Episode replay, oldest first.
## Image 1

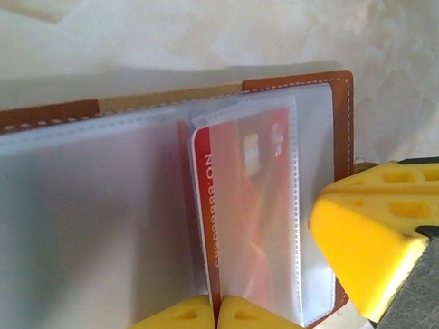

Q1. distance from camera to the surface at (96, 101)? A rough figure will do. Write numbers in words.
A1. nine centimetres

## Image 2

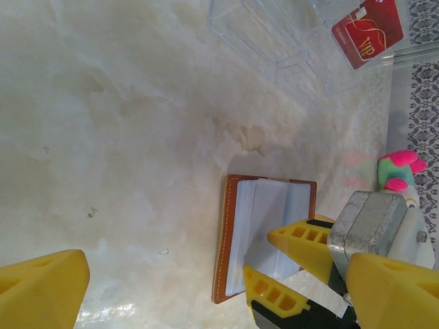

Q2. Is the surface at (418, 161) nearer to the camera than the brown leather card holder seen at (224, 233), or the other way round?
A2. the brown leather card holder seen at (224, 233)

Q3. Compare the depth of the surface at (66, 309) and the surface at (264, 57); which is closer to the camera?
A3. the surface at (66, 309)

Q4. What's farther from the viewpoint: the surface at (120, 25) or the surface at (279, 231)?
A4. the surface at (279, 231)

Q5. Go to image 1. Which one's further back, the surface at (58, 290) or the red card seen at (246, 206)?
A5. the red card seen at (246, 206)

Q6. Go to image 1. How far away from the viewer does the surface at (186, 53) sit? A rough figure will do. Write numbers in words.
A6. ten centimetres

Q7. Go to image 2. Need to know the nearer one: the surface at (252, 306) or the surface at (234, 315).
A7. the surface at (252, 306)

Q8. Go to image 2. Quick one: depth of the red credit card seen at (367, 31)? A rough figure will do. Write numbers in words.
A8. twenty-seven centimetres

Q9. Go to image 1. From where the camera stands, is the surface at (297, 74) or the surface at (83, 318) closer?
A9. the surface at (83, 318)

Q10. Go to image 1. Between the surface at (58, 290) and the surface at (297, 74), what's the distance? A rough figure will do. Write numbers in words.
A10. ten centimetres

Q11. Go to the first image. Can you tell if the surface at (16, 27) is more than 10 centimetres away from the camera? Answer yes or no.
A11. no

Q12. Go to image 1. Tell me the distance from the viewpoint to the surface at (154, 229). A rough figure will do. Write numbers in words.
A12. ten centimetres

